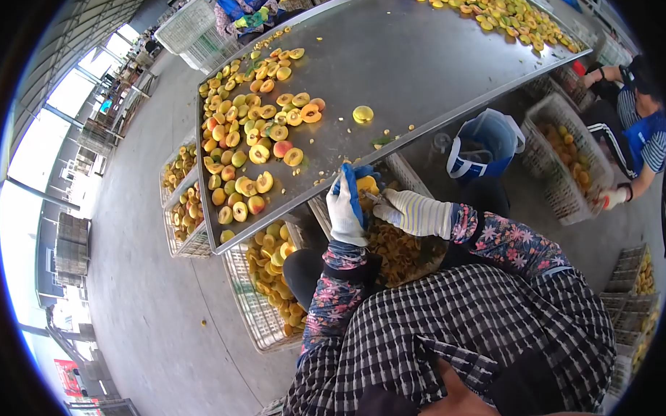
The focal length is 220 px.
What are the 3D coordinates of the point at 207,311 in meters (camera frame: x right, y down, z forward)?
(-0.835, 0.677, 1.191)

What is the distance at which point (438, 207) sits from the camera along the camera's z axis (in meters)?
0.339

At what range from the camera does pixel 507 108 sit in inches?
31.05

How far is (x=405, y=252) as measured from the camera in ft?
2.642

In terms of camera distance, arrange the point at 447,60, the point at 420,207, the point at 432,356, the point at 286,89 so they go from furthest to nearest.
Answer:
the point at 286,89 > the point at 447,60 > the point at 420,207 > the point at 432,356

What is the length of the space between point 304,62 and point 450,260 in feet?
3.234

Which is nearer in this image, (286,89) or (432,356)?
(432,356)

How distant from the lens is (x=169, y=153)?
190.2 cm

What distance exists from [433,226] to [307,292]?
0.993ft

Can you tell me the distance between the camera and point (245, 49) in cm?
107.0

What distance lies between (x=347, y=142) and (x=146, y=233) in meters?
2.356

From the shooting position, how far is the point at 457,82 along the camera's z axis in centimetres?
60.2

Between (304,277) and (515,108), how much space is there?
1297 mm

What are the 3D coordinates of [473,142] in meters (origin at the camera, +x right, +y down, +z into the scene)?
(0.600, -0.282, 0.790)

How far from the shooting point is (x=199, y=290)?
126.0 cm

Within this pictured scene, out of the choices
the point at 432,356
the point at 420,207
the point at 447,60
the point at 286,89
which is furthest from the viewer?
the point at 286,89

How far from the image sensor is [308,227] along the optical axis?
0.908m

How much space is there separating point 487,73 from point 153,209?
281.5cm

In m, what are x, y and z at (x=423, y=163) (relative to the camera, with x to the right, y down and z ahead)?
(0.423, -0.212, 0.982)

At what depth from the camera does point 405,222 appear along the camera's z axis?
1.155 feet

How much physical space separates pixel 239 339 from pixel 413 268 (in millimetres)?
1052

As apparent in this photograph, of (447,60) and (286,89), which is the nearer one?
(447,60)
